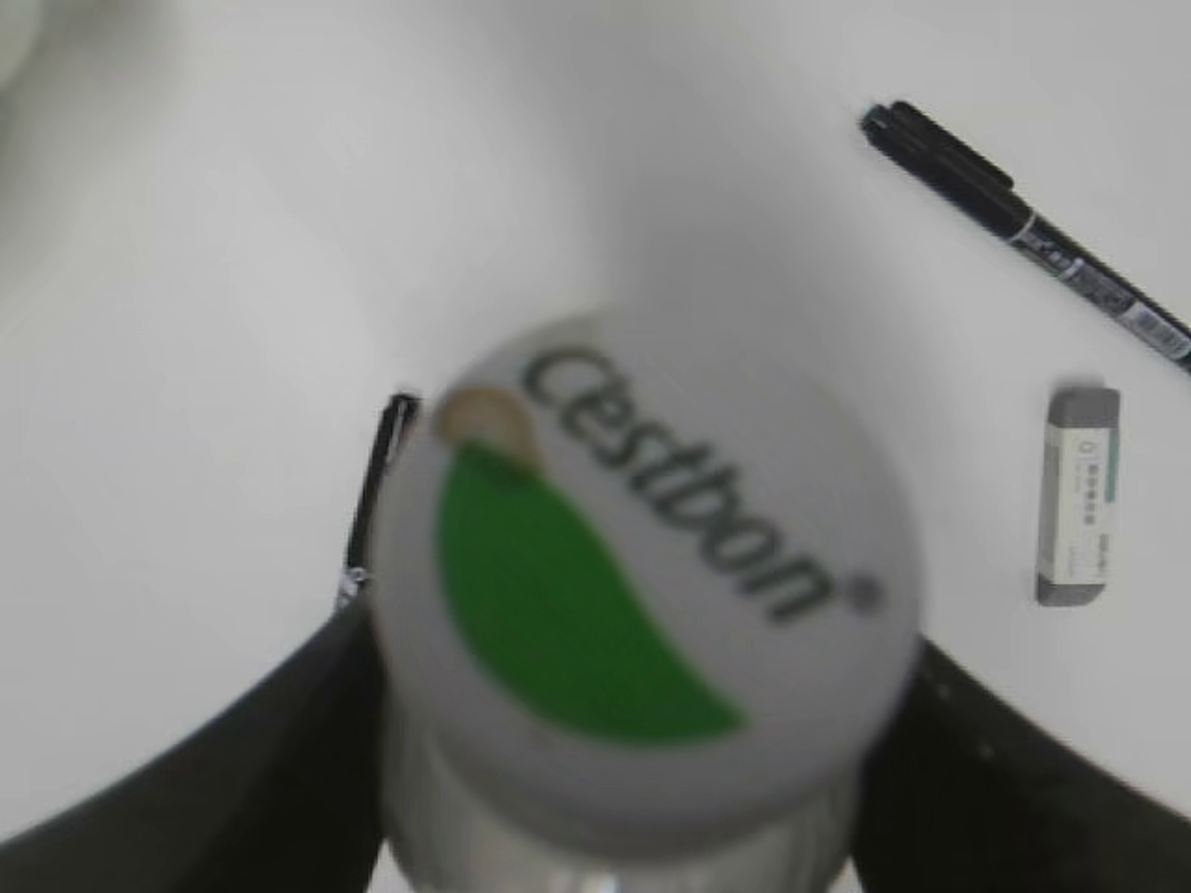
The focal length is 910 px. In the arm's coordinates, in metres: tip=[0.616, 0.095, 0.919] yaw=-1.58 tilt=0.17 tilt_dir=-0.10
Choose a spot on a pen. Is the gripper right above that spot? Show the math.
Pen: pixel (950, 166)
Where the gripper would land: (600, 441)
Offset right in the image ≈ 0.088 m
Offset up in the image ≈ 0.075 m
Image right, in the arm's axes = (cos(yaw), sin(yaw)) = (cos(-1.58), sin(-1.58)) = (-0.009, -1.000)
Image up, in the arm's axes = (-sin(yaw), cos(yaw)) = (1.000, -0.009)
Move = offset right · image right + offset up · image up = 0.088 · (-0.009, -1.000) + 0.075 · (1.000, -0.009) = (0.074, -0.089) m
Target = tip + move = (0.616, 0.095) + (0.074, -0.089) = (0.690, 0.006) m
Distance to move = √(0.074² + (-0.089)²) = 0.116 m
Lined up (within 0.02 m)? 0.116 ≥ 0.02, so no
